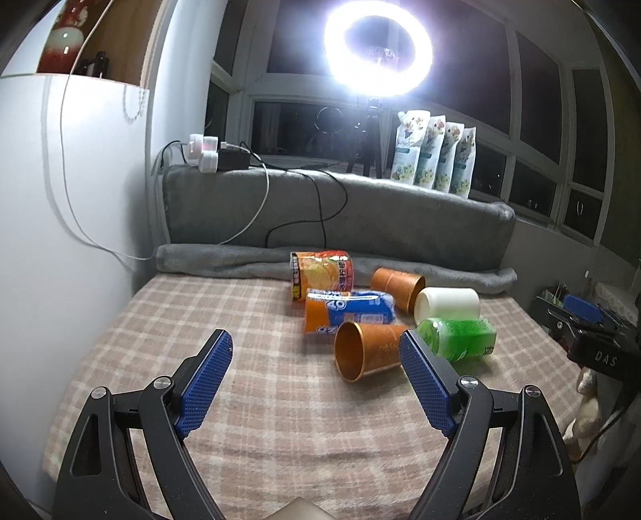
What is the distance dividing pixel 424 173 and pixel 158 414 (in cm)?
72.0

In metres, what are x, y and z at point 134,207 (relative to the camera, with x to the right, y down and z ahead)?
(-0.372, -0.121, 0.394)

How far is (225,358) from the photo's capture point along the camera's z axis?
0.345ft

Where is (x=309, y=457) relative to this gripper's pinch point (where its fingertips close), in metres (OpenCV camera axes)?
(-0.006, 0.139, 0.045)

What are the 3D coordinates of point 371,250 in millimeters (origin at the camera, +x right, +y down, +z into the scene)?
(114, -34, 499)

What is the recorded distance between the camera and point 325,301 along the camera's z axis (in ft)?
1.033

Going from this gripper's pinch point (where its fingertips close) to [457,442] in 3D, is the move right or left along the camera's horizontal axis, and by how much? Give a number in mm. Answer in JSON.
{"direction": "right", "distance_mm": 38}

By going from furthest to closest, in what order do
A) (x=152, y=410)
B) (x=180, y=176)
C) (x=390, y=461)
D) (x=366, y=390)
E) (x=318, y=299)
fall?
(x=180, y=176) → (x=318, y=299) → (x=366, y=390) → (x=390, y=461) → (x=152, y=410)

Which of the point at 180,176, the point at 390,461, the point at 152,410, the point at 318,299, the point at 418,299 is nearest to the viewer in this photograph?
the point at 152,410

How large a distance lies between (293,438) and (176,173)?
1.622 feet

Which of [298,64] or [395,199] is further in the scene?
[298,64]

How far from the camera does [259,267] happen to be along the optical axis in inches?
17.91

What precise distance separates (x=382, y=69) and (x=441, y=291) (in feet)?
1.640

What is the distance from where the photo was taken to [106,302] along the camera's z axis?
32.3cm

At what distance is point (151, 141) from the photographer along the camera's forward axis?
38.8cm

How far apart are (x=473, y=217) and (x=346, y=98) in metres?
0.880

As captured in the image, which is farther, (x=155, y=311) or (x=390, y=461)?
(x=155, y=311)

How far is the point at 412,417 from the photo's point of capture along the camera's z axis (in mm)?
218

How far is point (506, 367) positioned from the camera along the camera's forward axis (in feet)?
0.900

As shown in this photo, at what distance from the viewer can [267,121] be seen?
41.54 inches

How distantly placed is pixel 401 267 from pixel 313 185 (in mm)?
232

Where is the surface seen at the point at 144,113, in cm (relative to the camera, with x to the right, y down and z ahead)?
(-35.2, -31.5, 34.1)

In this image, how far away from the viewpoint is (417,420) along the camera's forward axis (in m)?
0.215

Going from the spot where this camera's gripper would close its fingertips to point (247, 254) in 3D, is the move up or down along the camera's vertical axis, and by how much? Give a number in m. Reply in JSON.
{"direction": "up", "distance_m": 0.057}

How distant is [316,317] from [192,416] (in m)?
0.247

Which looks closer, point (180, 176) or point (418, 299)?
point (418, 299)

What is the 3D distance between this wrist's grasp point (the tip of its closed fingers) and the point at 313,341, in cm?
21.0
